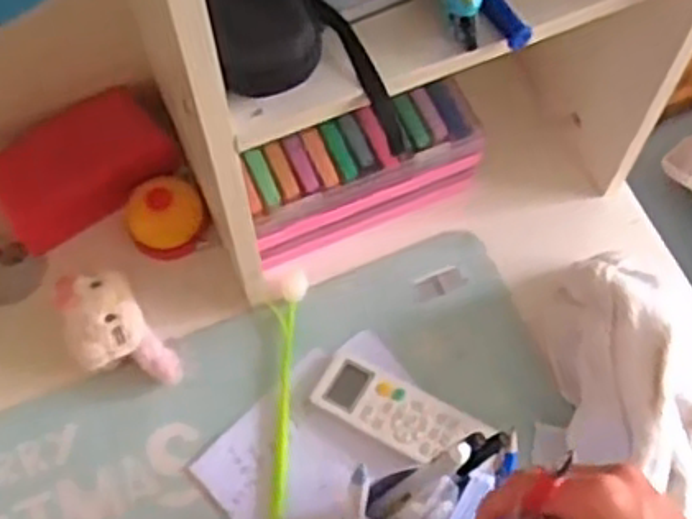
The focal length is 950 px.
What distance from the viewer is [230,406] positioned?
696 millimetres

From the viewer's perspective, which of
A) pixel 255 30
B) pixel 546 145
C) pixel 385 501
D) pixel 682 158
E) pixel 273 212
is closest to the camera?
pixel 255 30

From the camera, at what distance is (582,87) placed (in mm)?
763

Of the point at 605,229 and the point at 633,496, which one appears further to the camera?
the point at 605,229

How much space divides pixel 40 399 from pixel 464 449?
1.105ft

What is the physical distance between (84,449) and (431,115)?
1.164ft

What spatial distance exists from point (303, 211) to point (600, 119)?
0.254m

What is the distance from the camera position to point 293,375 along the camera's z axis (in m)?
0.707

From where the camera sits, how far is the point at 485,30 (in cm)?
53.4

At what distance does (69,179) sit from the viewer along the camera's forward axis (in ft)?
2.394

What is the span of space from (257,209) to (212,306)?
8.7 cm

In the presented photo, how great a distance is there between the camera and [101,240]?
739mm

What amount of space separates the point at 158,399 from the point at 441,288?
232 millimetres

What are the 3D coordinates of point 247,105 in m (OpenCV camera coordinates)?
(-0.054, -0.084, 0.519)

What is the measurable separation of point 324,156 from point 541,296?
198 millimetres

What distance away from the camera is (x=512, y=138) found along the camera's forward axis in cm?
82.9

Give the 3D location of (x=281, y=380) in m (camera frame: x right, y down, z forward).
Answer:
(-0.047, 0.089, 0.705)

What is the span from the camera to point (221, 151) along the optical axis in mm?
519

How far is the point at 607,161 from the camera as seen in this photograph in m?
0.767

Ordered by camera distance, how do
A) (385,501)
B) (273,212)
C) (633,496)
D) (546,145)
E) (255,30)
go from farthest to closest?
(546,145), (273,212), (385,501), (255,30), (633,496)

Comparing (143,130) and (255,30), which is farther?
(143,130)

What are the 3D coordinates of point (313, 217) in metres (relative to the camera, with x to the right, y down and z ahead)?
(-0.025, -0.031, 0.713)
